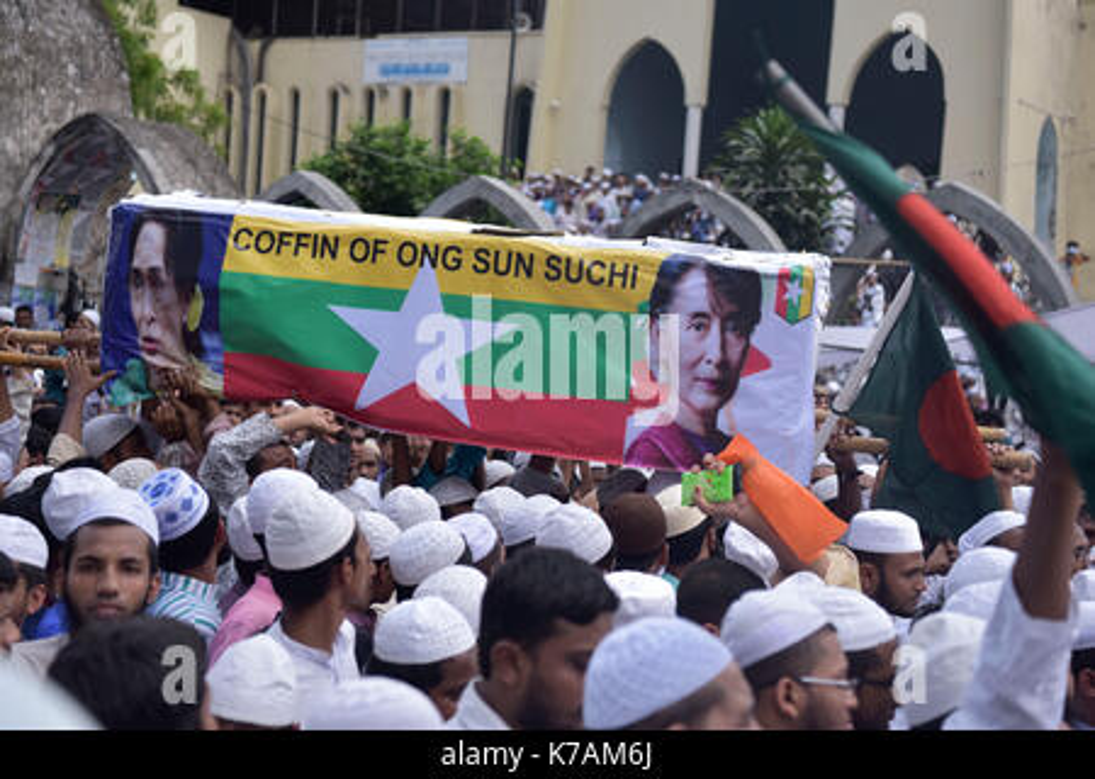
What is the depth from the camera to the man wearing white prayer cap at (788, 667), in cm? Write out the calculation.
Edge pixels: (759, 590), (822, 730)
Real size across the line of sight ≈ 31.3 cm
Apparent size = √((822 − 759)² + (730 − 590)²) = 154 px
Focal length ≈ 1670 px
Distance = focal length × real size / apparent size = 1670 × 31.3 / 154 = 339.4 cm
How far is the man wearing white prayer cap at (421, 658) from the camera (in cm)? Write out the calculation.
Edge pixels: (377, 620), (474, 677)
Real size across the line of sight ≈ 27.9 cm
Apparent size = √((474 − 377)² + (677 − 620)²) = 113 px
Distance = focal length × real size / apparent size = 1670 × 27.9 / 113 = 412.3 cm
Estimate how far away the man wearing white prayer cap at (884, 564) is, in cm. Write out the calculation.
Edge pixels: (871, 509), (912, 618)
Real size across the line of sight ≈ 40.4 cm
Apparent size = √((912 − 871)² + (618 − 509)²) = 116 px
Distance = focal length × real size / apparent size = 1670 × 40.4 / 116 = 581.6 cm
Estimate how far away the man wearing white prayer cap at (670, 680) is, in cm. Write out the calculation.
Edge pixels: (583, 689), (751, 688)
Real size across the line of sight ≈ 27.6 cm
Apparent size = √((751 − 583)² + (689 − 688)²) = 168 px
Distance = focal length × real size / apparent size = 1670 × 27.6 / 168 = 274.4 cm
